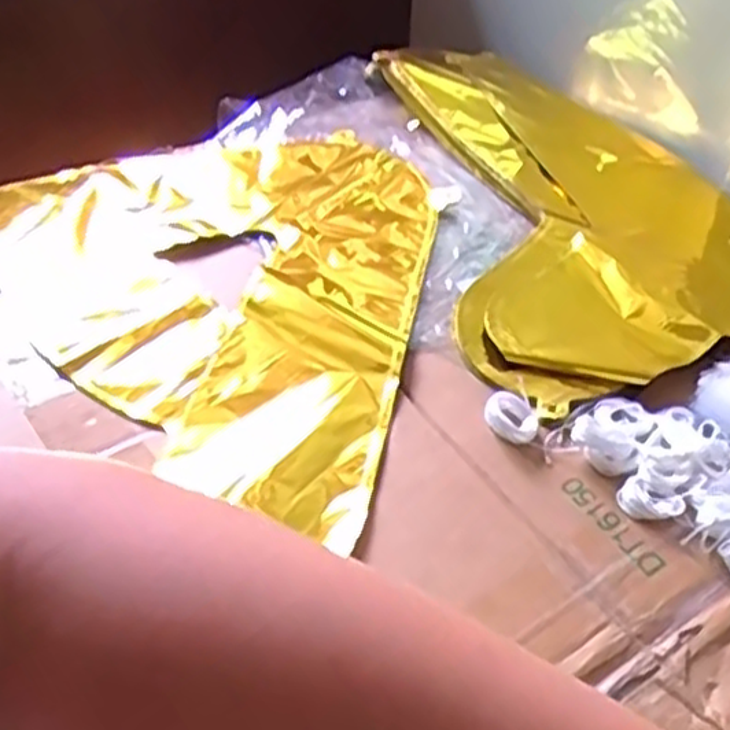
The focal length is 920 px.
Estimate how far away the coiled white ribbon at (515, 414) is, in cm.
48.8
